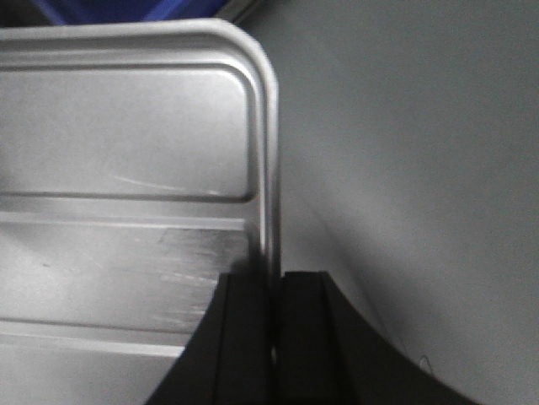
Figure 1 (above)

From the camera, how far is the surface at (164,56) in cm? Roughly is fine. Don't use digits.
twelve centimetres

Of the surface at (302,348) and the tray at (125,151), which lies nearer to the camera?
the surface at (302,348)

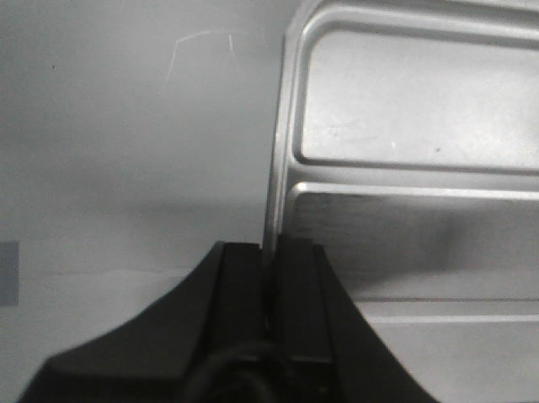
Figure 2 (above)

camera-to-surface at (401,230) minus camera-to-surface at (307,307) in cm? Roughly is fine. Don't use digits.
six centimetres

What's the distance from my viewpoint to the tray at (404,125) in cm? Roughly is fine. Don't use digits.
fourteen centimetres

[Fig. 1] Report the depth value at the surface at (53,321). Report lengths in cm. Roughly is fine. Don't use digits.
fifteen centimetres

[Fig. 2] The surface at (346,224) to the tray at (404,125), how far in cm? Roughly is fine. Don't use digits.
four centimetres

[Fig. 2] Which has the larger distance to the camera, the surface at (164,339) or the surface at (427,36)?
the surface at (427,36)

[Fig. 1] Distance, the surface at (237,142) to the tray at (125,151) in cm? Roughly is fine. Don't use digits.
four centimetres

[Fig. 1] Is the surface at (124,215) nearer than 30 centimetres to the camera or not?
yes

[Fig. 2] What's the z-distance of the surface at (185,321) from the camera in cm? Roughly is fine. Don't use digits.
seven centimetres

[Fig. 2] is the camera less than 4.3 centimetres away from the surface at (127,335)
no

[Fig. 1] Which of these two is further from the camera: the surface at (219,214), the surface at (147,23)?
the surface at (219,214)

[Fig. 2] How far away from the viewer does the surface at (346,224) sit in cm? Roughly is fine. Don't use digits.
fourteen centimetres

